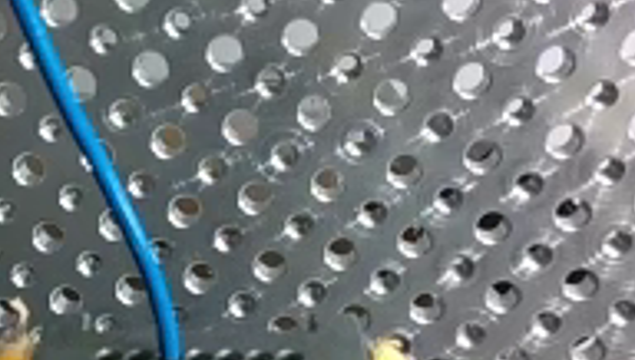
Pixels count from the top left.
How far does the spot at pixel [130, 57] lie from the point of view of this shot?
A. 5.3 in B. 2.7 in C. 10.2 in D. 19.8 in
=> C
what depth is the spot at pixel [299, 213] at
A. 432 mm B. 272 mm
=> B
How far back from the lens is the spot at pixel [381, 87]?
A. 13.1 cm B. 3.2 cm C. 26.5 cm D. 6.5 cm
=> C
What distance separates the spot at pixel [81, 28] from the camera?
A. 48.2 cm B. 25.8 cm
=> B
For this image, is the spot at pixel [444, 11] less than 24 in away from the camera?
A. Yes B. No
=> A
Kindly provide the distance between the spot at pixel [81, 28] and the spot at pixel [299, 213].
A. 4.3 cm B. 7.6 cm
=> B
